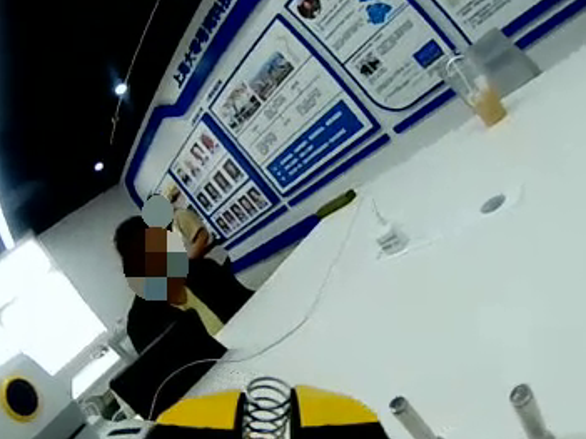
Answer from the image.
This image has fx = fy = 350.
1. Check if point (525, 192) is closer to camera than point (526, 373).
no
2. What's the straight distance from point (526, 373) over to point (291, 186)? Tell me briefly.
~2.93 m
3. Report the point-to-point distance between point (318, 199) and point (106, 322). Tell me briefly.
Just about 3.28 m.
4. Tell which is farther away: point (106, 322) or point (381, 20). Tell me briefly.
point (106, 322)
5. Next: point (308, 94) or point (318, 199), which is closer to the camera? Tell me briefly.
Should be point (308, 94).
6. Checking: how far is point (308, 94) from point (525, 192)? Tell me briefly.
The distance is about 2.27 m.
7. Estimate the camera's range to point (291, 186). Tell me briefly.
Roughly 3.08 m from the viewpoint.
